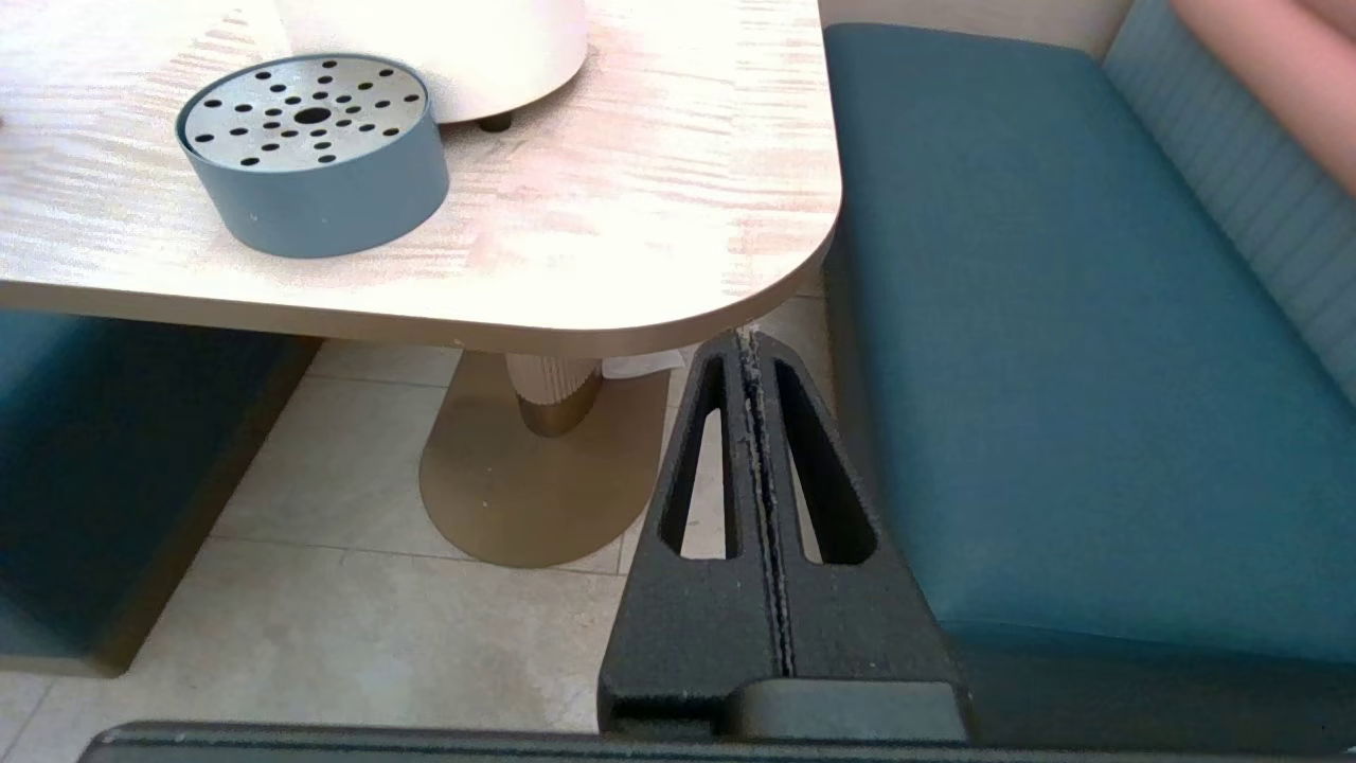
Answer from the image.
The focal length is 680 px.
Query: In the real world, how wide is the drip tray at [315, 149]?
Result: 11.3 cm
